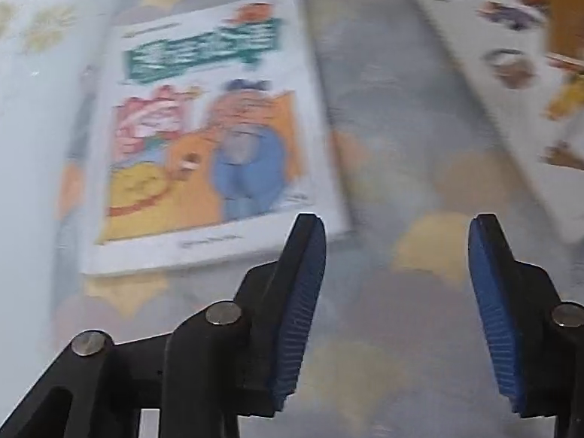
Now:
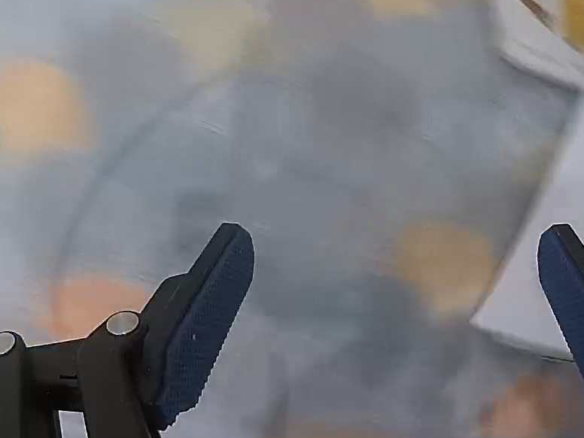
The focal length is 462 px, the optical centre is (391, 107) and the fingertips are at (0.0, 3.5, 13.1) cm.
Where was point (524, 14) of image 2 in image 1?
[569, 178]
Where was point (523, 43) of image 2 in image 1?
[579, 214]
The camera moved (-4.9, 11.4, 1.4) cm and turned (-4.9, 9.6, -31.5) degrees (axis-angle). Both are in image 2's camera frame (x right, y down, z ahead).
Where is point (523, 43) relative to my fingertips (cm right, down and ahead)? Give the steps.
Match in image 1: (579, 214)
Lens distortion: too large to triangulate
Depth ≈ 25.0 cm
Right of the camera ≈ 7.4 cm
Down from the camera ≈ -3.6 cm
Offset = (right, down, depth) − fingertips = (7.4, -3.6, 25.0) − (0.0, 3.5, 13.1) = (7.4, -7.1, 11.9) cm
If I closed now, would that point be between the fingertips? no
